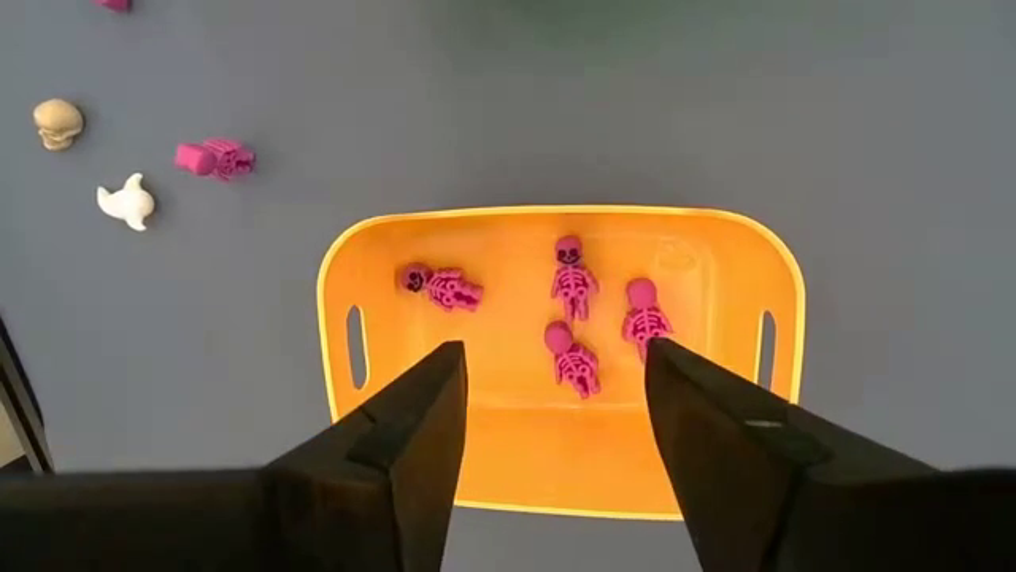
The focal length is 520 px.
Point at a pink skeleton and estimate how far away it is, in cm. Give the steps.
Location: (577, 285)
Edge pixels: (554, 276), (595, 280)
Size in pixels = √((595 - 554)² + (280 - 276)²) = 41 px
True size ≈ 1.6 cm
Distance from the camera = focal length × true size / size in pixels = 520 × 1.6 / 41 = 20.3 cm
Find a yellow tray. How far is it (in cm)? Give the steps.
Location: (562, 458)
Edge pixels: (556, 513), (563, 206)
Size in pixels = √((563 - 556)² + (513 - 206)²) = 307 px
True size ≈ 11.3 cm
Distance from the camera = focal length × true size / size in pixels = 520 × 11.3 / 307 = 19.1 cm
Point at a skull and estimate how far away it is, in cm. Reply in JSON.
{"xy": [57, 116], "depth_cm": 22.9}
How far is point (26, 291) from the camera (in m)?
0.269
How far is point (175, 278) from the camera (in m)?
0.251
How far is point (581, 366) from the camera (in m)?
0.215
